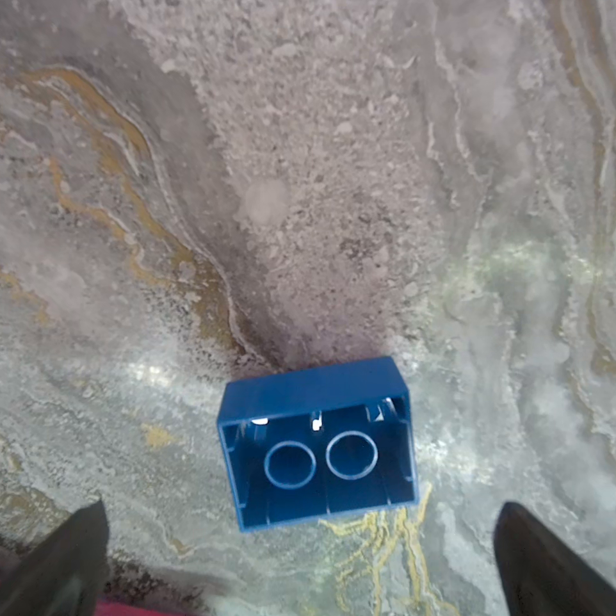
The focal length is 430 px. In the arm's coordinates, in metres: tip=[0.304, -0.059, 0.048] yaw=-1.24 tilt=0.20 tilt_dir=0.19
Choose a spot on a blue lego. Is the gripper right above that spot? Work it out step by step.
Blue lego: pixel (316, 442)
Where the gripper would land: (294, 467)
Gap right in the picture ≈ 0.005 m
Gap up in the picture ≈ 0.007 m
Picture right, in the arm's axes = (cos(yaw), sin(yaw)) = (cos(-1.24), sin(-1.24)) = (0.325, -0.946)
Picture up, in the arm's axes = (-sin(yaw), cos(yaw)) = (0.946, 0.325)
Move = gap right × picture right + gap up × picture up = 0.005 × (0.325, -0.946) + 0.007 × (0.946, 0.325) = (0.008, -0.002) m
Target = tip + move = (0.304, -0.059) + (0.008, -0.002) = (0.312, -0.061) m
Distance to move = √(0.008² + (-0.002)²) = 0.008 m
Lined up (within 0.02 m)? 0.008 < 0.02, so yes
